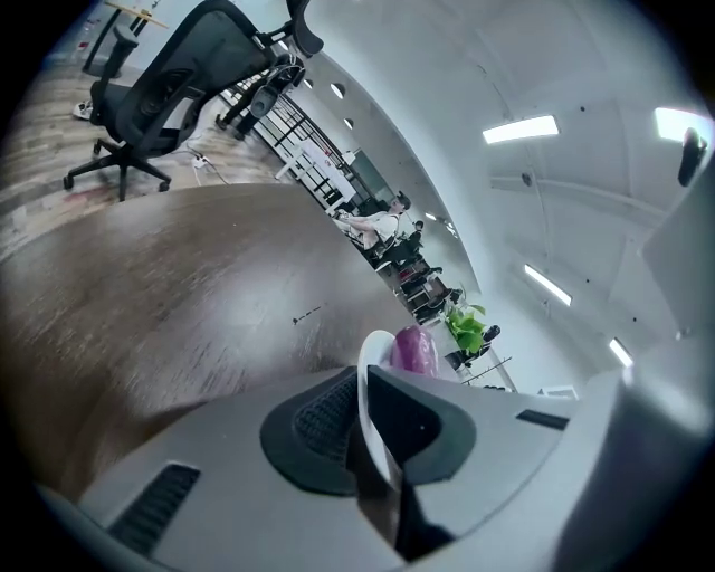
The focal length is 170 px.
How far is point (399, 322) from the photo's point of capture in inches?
17.11

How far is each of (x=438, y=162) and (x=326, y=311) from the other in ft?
13.044

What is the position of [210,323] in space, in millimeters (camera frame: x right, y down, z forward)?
(-89, 24, 80)

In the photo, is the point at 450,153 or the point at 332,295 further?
the point at 450,153

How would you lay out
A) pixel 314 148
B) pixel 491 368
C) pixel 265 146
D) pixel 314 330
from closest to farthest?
pixel 314 330, pixel 314 148, pixel 265 146, pixel 491 368

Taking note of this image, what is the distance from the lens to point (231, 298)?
0.102m

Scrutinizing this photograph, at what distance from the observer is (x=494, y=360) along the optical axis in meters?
3.088

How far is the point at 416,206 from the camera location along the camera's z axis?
513.9cm

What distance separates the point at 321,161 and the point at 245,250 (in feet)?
8.314

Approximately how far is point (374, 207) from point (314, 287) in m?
3.265

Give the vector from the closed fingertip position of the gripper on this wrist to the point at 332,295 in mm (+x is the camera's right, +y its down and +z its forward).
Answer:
(-46, -38, 117)

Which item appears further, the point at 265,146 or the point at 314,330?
the point at 265,146

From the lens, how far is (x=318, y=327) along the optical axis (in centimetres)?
16.5

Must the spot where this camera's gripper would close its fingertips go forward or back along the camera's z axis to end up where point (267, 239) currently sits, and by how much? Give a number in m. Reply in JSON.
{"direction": "forward", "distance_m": 0.063}

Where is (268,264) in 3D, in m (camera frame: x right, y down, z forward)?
(-0.090, -0.020, 0.154)

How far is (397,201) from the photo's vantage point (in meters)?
1.870

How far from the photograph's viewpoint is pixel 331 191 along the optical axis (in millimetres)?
3487

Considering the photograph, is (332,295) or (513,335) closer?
(332,295)

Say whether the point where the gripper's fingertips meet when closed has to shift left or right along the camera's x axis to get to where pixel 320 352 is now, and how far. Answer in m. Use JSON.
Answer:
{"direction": "left", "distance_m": 0.045}

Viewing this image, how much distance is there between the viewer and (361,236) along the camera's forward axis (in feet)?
6.317

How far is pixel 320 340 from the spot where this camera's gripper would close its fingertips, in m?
0.065

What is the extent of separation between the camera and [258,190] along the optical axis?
8.25 inches

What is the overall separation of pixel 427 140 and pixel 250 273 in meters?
4.008

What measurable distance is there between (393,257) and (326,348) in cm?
216.4

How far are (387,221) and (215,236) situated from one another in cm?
195.7

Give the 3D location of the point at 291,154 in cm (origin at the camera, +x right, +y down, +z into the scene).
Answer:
(-147.5, -277.0, 294.7)

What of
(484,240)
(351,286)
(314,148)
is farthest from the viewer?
(484,240)
